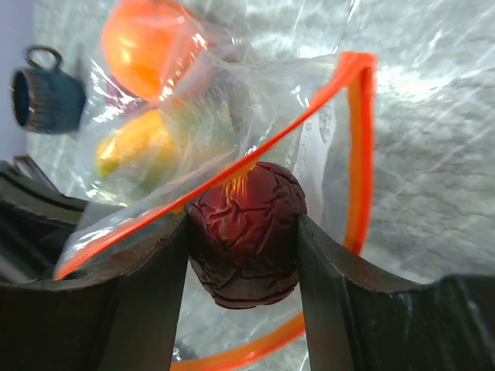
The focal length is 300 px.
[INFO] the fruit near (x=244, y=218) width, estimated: 4.5 centimeters.
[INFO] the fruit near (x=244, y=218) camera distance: 12.6 centimeters.
